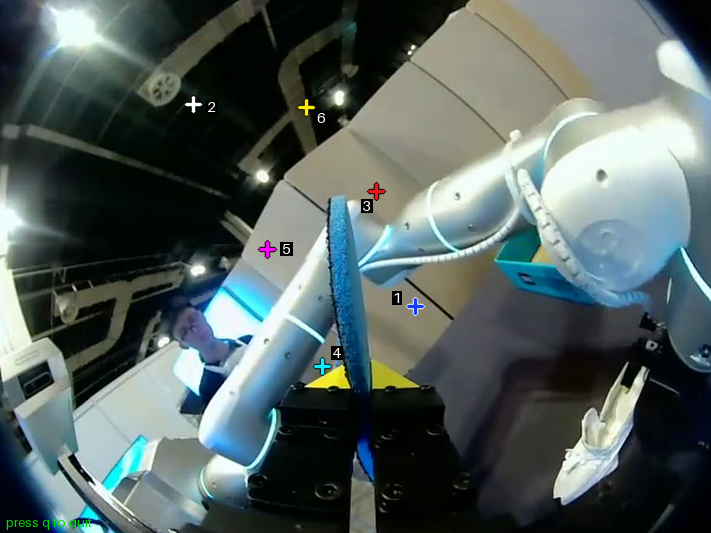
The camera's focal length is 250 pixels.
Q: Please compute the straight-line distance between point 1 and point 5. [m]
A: 1.19 m.
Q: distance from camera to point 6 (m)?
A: 4.60 m.
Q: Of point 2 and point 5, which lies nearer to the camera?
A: Point 5.
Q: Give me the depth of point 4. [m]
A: 1.94 m.
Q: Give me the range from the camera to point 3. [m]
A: 1.74 m.
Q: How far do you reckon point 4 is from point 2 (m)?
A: 4.20 m.
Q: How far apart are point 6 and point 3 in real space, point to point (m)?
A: 4.29 m.
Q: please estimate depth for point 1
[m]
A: 1.74 m.
